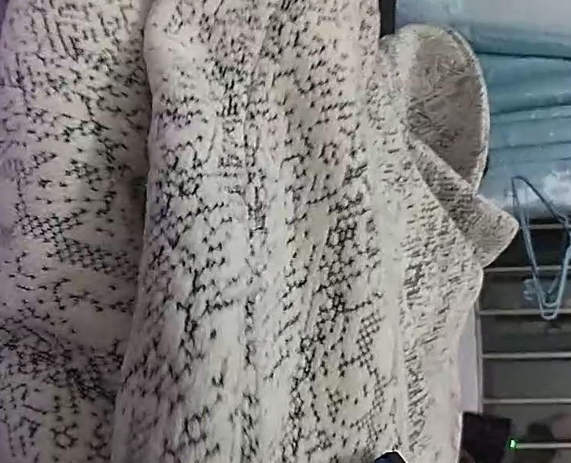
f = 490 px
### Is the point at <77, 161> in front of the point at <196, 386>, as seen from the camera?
nope

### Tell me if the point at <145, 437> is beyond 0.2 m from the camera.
nope

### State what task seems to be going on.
Handling or folding a fabric item

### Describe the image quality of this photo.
Somewhat soft and grainy

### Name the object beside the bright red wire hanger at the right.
The hanger-like wire object at the right is blue, not red, and it is beside a pale rack with bars.

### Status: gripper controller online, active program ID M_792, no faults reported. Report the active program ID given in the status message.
M_792

